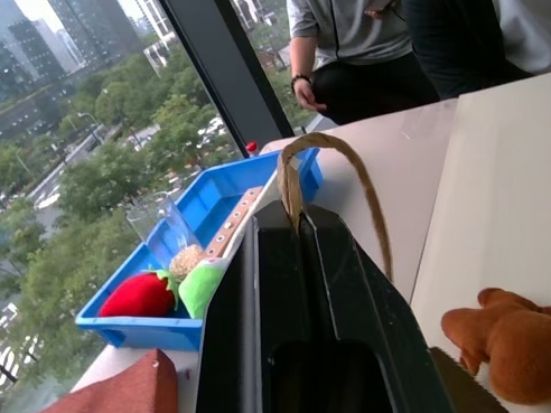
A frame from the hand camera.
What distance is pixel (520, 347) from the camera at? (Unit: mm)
It's roughly 279 millimetres from the lens.

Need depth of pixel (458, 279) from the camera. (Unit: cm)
Estimated at 40.4 centimetres.

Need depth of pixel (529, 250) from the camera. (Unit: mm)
395 millimetres.

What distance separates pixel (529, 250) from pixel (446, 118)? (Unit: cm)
Just about 35.4 centimetres.

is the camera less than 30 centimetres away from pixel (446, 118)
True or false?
false

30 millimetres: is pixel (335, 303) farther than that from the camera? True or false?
true

